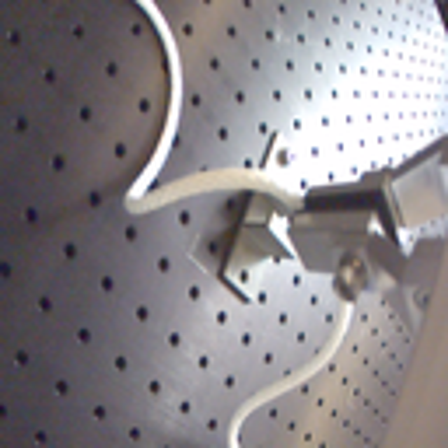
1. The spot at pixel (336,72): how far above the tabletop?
It's 0.000 metres up.
